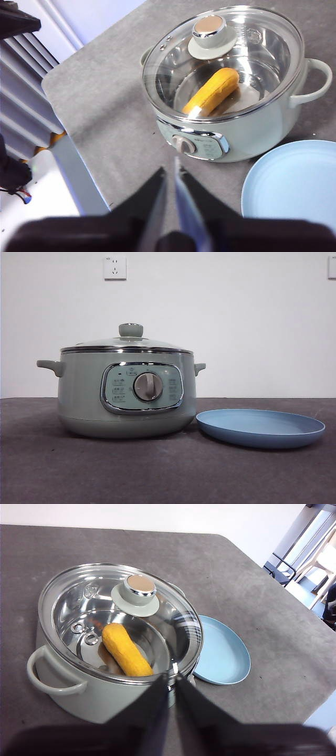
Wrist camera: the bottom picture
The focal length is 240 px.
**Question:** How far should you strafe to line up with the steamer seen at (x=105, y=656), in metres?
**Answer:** Left: 0.111 m.

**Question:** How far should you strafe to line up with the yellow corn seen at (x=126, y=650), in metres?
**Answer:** Left: 0.070 m.

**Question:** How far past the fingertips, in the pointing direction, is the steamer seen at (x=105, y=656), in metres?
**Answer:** About 0.247 m.

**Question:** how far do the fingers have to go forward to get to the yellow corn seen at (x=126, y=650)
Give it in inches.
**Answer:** About 8.7 in.

